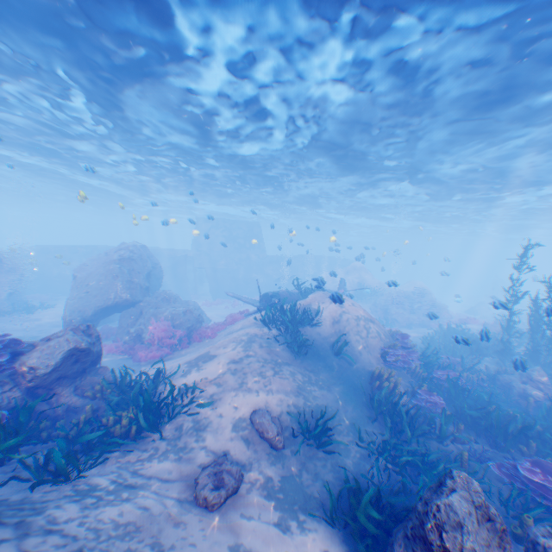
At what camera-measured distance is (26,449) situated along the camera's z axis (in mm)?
6398

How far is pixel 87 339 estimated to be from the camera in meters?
8.30

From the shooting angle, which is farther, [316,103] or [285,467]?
[316,103]

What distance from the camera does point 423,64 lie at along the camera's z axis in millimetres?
9977

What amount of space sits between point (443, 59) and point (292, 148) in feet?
31.9

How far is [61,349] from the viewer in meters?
7.68

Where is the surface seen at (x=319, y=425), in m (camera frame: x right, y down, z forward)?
(1.16, 4.00, 7.38)

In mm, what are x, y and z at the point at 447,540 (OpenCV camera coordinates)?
(2215, 3420, 3570)

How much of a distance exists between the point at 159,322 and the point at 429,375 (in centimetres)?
1328

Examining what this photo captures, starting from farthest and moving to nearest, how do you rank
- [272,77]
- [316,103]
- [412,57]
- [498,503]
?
[316,103]
[272,77]
[412,57]
[498,503]

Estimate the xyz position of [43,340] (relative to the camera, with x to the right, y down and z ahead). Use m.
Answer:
(-7.03, 1.94, 8.34)

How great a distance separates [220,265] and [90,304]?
70.7ft

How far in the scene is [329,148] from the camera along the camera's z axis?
17.7 meters

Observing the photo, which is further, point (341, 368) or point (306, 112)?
point (306, 112)

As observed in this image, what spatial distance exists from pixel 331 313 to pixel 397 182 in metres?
16.2

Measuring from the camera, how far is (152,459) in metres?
6.48

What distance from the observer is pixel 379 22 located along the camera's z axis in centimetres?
843

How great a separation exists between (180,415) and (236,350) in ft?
9.82

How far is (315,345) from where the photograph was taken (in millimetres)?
11875

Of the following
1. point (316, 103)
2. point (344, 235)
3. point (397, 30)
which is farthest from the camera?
point (344, 235)

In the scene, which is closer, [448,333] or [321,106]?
[321,106]

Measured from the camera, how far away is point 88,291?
16000 millimetres

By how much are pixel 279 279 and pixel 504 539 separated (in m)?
33.6
